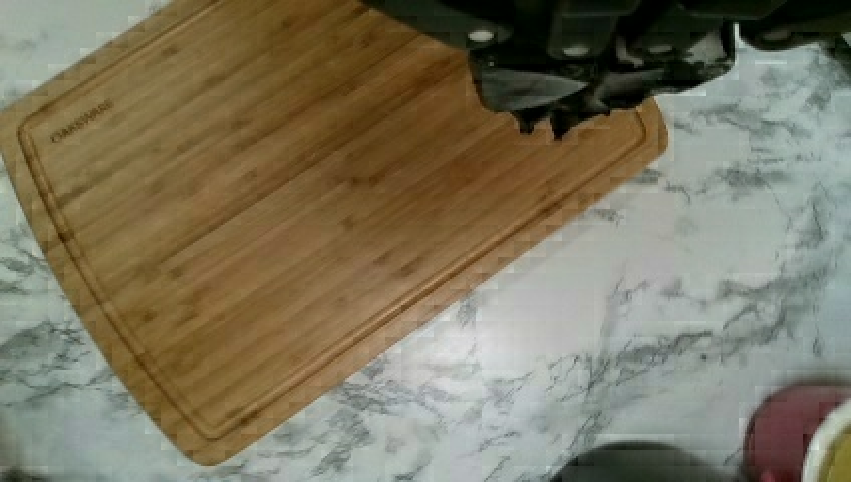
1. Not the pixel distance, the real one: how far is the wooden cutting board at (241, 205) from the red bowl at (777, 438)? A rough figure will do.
38 cm
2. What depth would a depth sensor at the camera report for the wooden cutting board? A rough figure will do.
I'd estimate 43 cm.
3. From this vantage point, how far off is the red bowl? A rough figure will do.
The depth is 39 cm.
